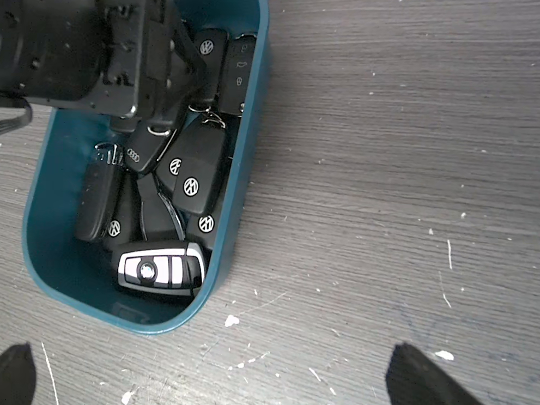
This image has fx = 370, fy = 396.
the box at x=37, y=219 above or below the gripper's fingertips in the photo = above
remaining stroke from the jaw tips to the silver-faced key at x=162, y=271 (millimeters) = 143
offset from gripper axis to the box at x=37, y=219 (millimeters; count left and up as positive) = (143, -80)
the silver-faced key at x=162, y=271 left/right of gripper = left
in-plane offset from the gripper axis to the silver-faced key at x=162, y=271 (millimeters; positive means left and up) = (47, -107)
